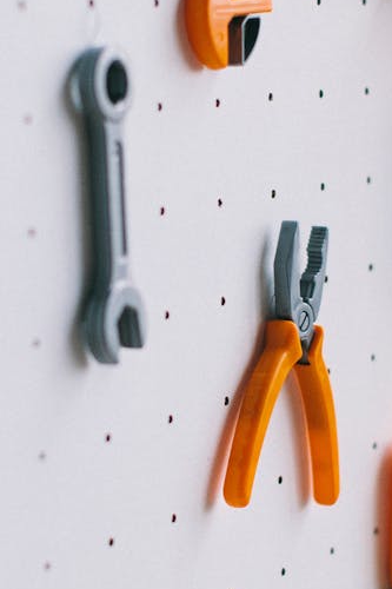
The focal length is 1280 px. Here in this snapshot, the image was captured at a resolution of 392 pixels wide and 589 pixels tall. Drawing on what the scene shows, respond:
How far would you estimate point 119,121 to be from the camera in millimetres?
674

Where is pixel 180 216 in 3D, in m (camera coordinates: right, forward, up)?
(-0.01, 0.75, 0.05)

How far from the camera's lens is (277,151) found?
83cm

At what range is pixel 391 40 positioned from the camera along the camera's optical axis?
3.05ft

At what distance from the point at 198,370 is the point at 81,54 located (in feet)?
0.69

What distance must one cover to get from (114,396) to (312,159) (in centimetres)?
24

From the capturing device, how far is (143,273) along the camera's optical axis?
28.8 inches

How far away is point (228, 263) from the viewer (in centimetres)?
79

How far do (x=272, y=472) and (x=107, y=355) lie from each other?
21cm

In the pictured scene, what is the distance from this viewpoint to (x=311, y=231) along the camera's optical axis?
85 centimetres

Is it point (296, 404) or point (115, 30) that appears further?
point (296, 404)

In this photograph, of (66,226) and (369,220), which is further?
(369,220)

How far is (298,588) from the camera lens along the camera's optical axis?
887 millimetres

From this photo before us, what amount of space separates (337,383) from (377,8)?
0.26 metres

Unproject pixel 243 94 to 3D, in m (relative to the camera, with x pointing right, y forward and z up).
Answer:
(0.03, 0.79, 0.12)

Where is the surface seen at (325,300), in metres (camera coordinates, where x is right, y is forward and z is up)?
(0.09, 0.89, 0.00)

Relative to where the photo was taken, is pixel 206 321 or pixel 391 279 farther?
pixel 391 279

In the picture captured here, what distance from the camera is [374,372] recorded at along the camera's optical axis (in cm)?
95

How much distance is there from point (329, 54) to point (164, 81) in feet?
0.58

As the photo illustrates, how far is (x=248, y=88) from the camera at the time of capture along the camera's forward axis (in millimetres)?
798

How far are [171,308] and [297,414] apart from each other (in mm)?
158
